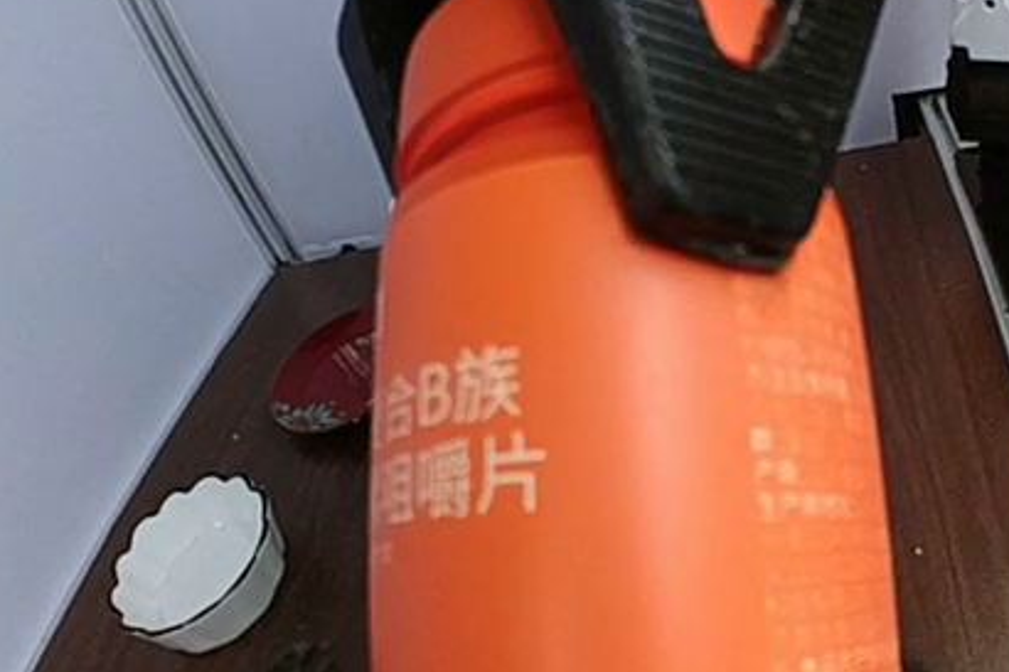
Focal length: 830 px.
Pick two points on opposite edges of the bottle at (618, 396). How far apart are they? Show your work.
Real span: about 4.5 cm
Opposite edges: (377, 396), (869, 396)
Span in pixels = 869 - 377 = 492 px
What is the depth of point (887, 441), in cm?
44.7
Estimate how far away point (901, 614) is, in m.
0.36
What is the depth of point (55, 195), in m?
0.65
